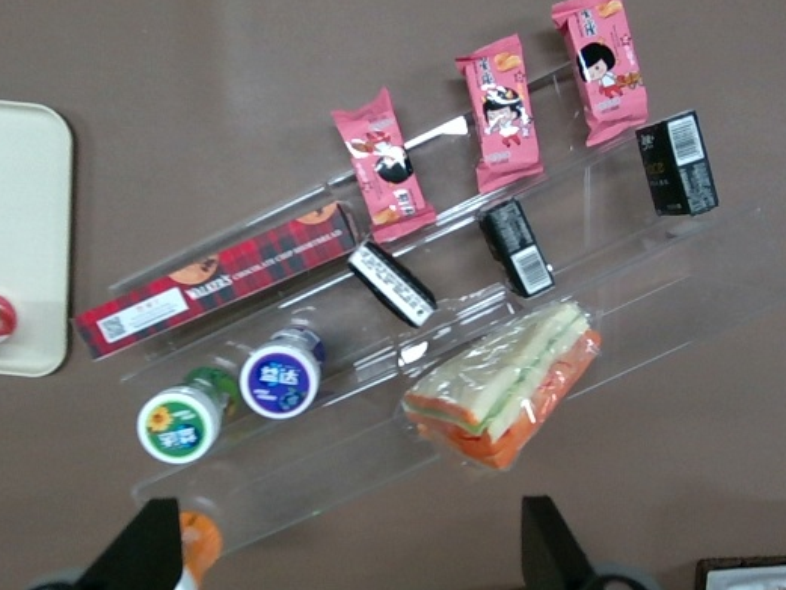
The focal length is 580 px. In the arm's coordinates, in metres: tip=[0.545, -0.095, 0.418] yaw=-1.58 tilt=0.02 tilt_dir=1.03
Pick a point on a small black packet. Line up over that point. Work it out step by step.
Small black packet: pixel (673, 144)
Going straight down, the gripper lands at: (394, 306)
Error right in the picture ~ 0.208 m
Error up in the picture ~ 0.133 m
Picture right, in the arm's axes = (cos(yaw), sin(yaw)) = (cos(-1.58), sin(-1.58)) = (-0.009, -1.000)
Picture up, in the arm's axes = (-sin(yaw), cos(yaw)) = (1.000, -0.009)
Move = error right * picture right + error up * picture up = 0.208 * (-0.009, -1.000) + 0.133 * (1.000, -0.009) = (0.131, -0.209) m
Target = tip + move = (0.545, -0.095) + (0.131, -0.209) = (0.676, -0.304) m
Length of the move = sqrt(0.131**2 + (-0.209)**2) = 0.247 m
Lined up before the move (within 0.02 m)? 0.247 >= 0.02, so no
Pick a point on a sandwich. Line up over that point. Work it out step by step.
Sandwich: pixel (492, 396)
Going straight down, the gripper lands at: (394, 306)
Error right in the picture ~ 0.062 m
Error up in the picture ~ -0.024 m
Picture right, in the arm's axes = (cos(yaw), sin(yaw)) = (cos(-1.58), sin(-1.58)) = (-0.009, -1.000)
Picture up, in the arm's axes = (-sin(yaw), cos(yaw)) = (1.000, -0.009)
Move = error right * picture right + error up * picture up = 0.062 * (-0.009, -1.000) + (-0.024) * (1.000, -0.009) = (-0.025, -0.062) m
Target = tip + move = (0.545, -0.095) + (-0.025, -0.062) = (0.520, -0.157) m
Length of the move = sqrt((-0.025)**2 + (-0.062)**2) = 0.067 m
Lined up before the move (within 0.02 m)? 0.067 >= 0.02, so no
